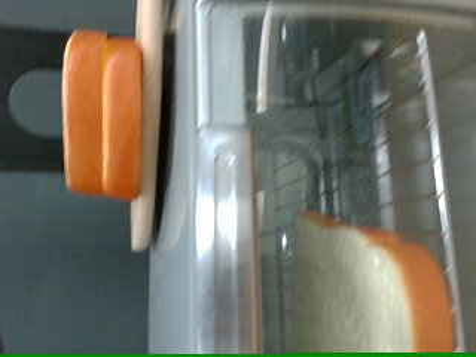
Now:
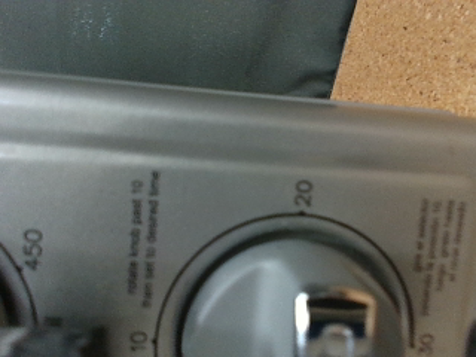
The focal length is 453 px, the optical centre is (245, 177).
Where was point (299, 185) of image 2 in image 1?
out of view
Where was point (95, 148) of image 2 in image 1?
out of view
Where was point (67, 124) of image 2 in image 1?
out of view
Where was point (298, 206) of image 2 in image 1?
out of view
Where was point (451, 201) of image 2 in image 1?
out of view
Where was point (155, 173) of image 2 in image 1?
out of view
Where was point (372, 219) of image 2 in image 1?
out of view
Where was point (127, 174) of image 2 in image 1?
out of view
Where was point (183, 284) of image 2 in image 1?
out of view
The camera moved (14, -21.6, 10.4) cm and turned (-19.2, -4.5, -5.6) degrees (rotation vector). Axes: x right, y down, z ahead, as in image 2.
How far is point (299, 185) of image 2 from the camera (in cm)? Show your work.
Same point in image 1: out of view, so can't triangulate
Depth by eye ≈ 7.2 cm
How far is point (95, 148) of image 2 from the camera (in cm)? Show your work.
Same point in image 1: out of view, so can't triangulate
Depth by eye ≈ 6.7 cm
